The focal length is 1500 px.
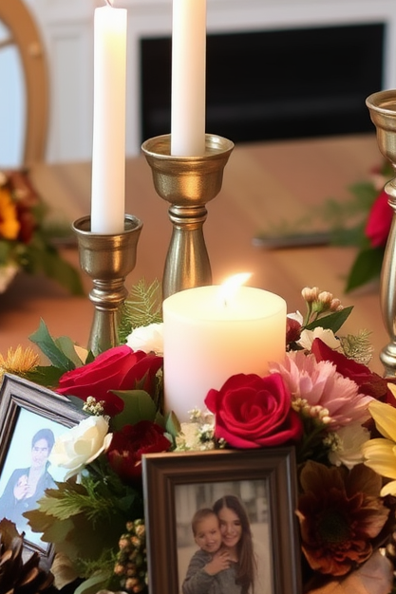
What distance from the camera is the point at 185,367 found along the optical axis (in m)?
0.86

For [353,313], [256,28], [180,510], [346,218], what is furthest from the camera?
[256,28]

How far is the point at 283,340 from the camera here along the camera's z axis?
2.86ft

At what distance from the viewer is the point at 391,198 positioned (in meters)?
0.91

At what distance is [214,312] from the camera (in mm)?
860

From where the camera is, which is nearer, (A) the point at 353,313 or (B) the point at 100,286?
(B) the point at 100,286

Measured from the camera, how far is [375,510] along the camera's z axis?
2.78ft

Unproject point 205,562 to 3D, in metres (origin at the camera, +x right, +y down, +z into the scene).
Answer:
(0.00, 0.14, 0.81)

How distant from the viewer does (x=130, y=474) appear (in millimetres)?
851

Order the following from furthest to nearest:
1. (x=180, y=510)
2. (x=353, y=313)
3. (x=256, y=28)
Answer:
(x=256, y=28), (x=353, y=313), (x=180, y=510)

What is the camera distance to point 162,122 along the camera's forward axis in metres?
3.51

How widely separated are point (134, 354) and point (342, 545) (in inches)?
6.8

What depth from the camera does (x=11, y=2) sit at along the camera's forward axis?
210 centimetres

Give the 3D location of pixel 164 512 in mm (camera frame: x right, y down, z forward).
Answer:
(-18, 115, 809)

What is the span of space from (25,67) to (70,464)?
52.9 inches

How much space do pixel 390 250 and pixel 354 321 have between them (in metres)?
0.49

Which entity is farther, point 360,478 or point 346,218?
point 346,218

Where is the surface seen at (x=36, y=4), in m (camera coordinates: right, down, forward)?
(-0.34, -0.62, 3.12)

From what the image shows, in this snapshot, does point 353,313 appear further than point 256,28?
No

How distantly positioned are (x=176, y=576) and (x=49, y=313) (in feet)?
2.31

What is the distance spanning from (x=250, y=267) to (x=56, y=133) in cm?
179

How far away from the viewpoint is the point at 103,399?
2.93 feet

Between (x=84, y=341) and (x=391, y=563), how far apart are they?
62cm
